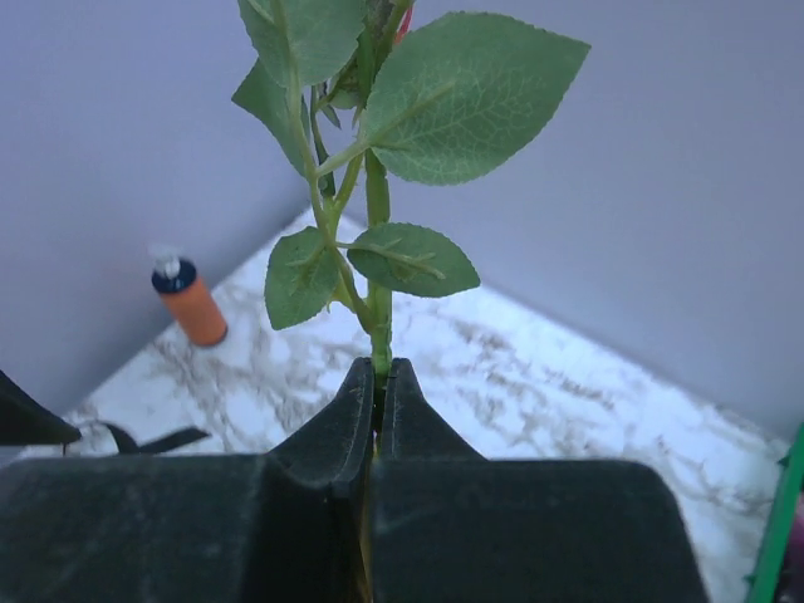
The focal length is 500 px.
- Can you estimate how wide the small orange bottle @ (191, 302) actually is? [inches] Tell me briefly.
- Side to side, the width of the small orange bottle @ (191, 302) is about 2.1 in.
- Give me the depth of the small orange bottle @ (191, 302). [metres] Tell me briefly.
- The small orange bottle @ (191, 302) is at a depth of 0.622 m.
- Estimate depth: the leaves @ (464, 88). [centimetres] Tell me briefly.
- The camera is separated from the leaves @ (464, 88) by 9.0 cm.
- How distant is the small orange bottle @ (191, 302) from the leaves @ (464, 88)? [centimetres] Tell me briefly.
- The leaves @ (464, 88) and the small orange bottle @ (191, 302) are 60.3 cm apart.
